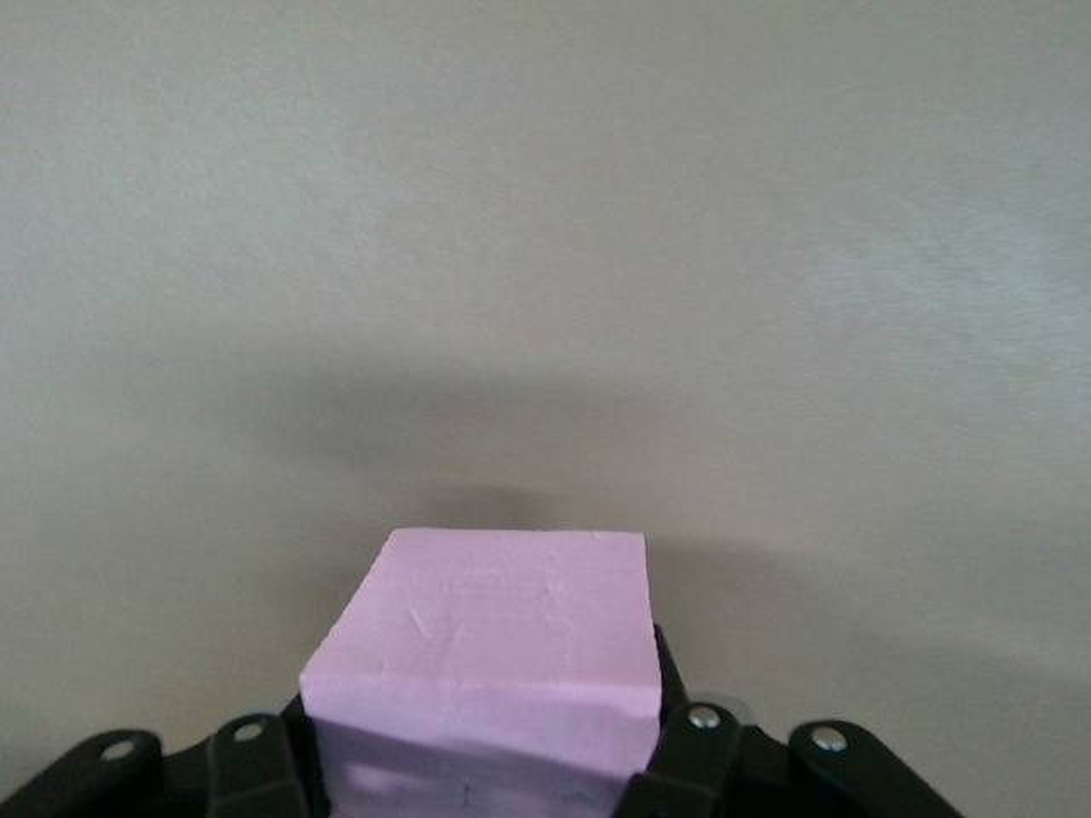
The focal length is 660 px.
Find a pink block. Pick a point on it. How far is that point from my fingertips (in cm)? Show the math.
Where the fingertips would meet: at (506, 651), depth ~ 16.4 cm
Pink block: at (483, 682), depth ~ 10.9 cm
Forward = object depth - fingertip depth = 10.9 - 16.4 = -5.5 cm
Right of the fingertips ~ 0.0 cm
Down from the fingertips ~ -1.5 cm
Total distance = sqrt(forward**2 + right**2 + down**2) = sqrt((-5.5)**2 + 0.0**2 + (-1.5)**2) = 5.7 cm
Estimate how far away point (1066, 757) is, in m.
0.208
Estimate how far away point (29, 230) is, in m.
0.269
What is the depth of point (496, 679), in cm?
11.0
